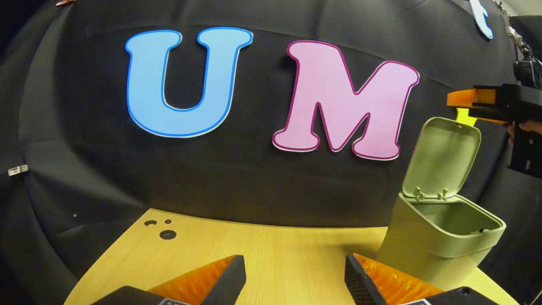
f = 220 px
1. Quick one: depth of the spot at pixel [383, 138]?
approx. 524 mm
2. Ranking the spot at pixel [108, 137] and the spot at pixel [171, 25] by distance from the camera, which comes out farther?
the spot at pixel [108, 137]
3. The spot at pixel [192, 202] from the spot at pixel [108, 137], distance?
approx. 352 mm
